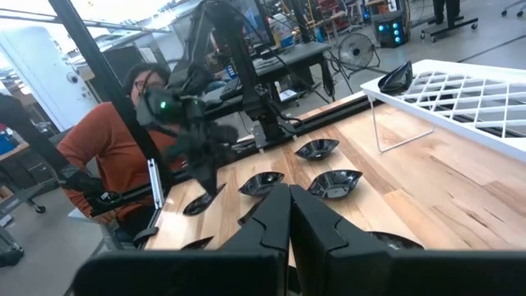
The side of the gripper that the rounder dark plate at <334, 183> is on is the right.
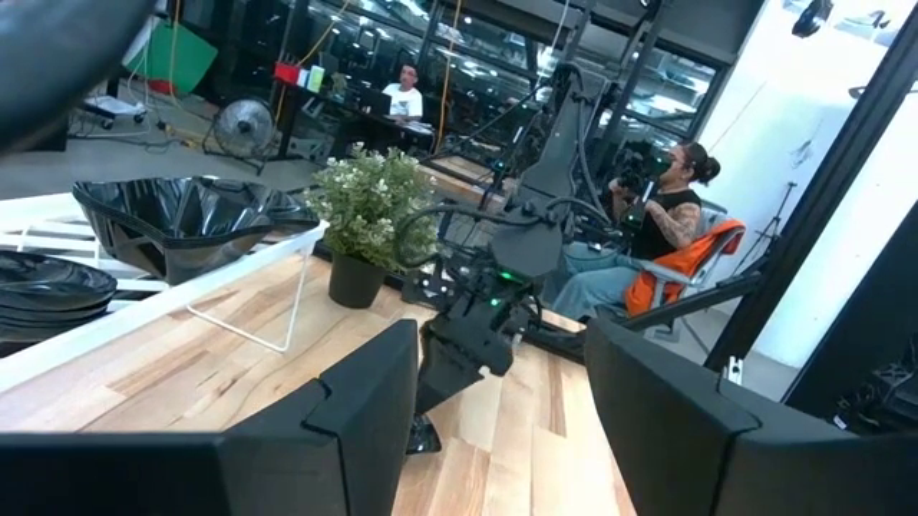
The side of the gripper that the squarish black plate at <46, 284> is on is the left.
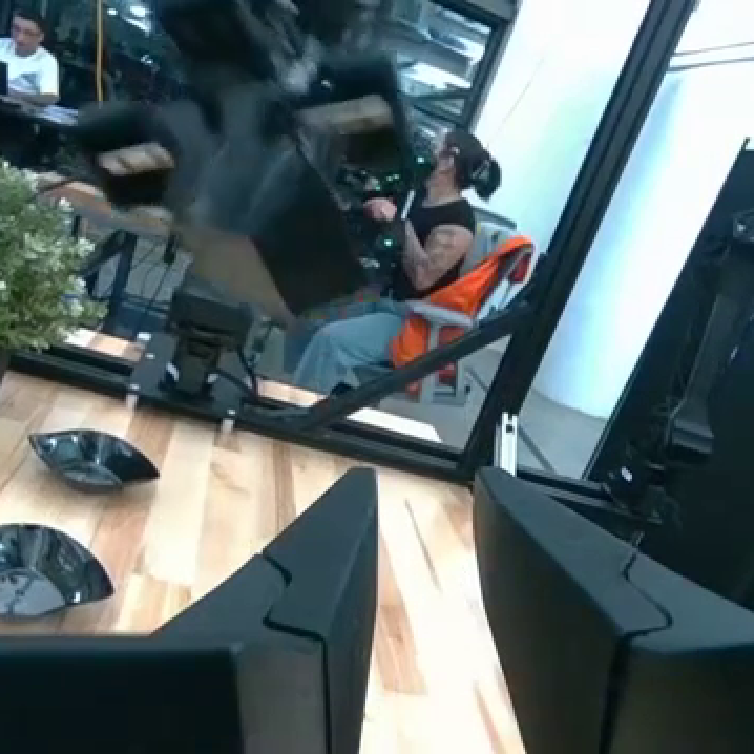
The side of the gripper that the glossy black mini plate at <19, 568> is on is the left.
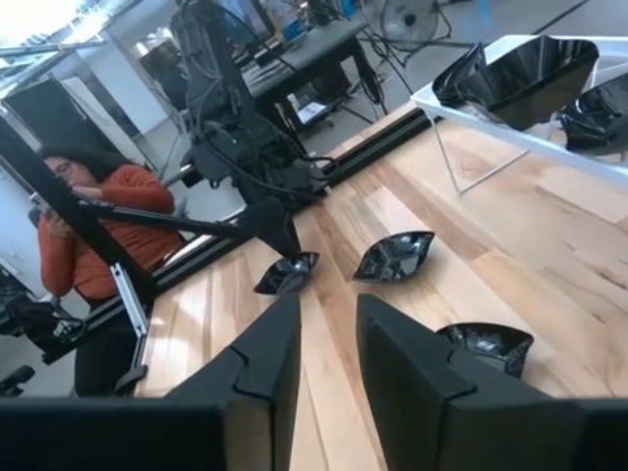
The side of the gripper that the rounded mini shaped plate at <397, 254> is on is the right.
